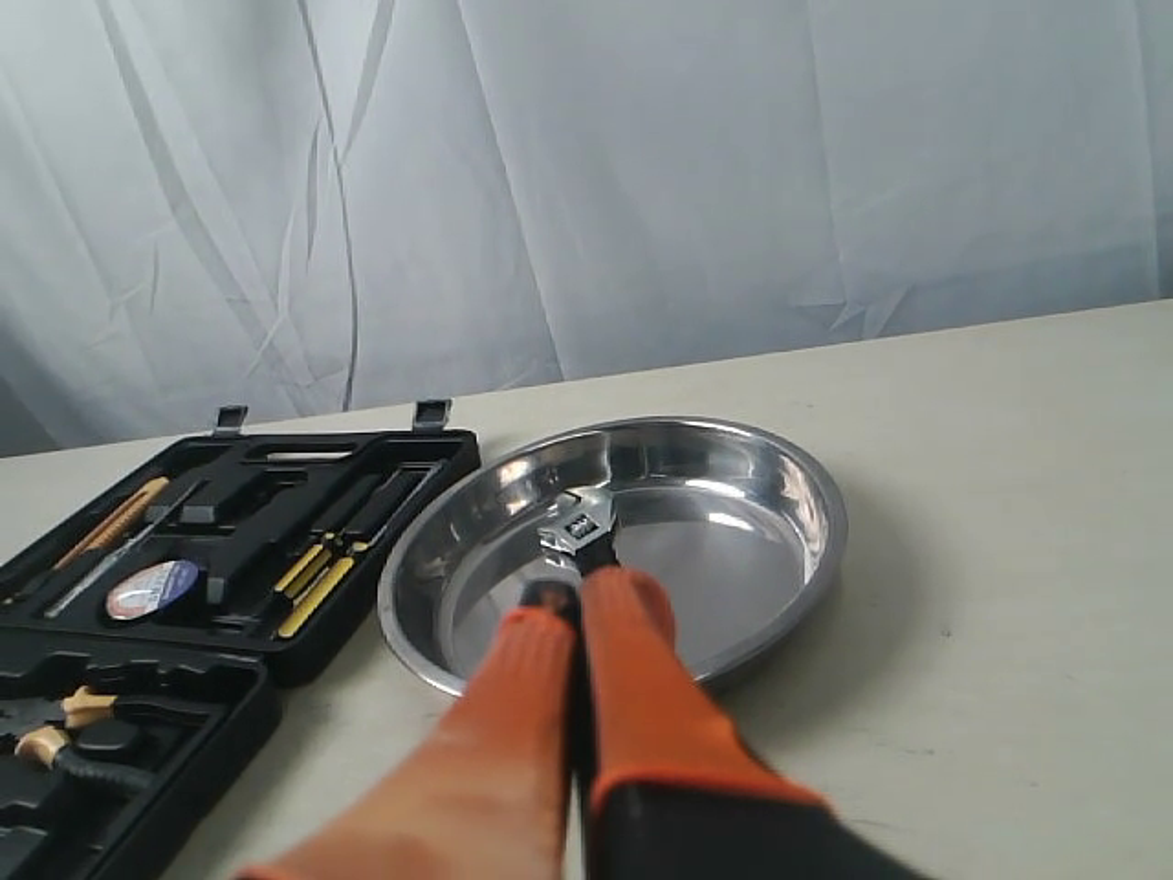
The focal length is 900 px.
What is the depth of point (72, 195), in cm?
80.3
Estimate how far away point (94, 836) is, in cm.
39.7
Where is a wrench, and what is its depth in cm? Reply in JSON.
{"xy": [583, 525], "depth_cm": 53.3}
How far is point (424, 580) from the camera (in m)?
0.49
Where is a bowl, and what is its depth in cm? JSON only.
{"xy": [743, 523], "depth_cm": 51.0}
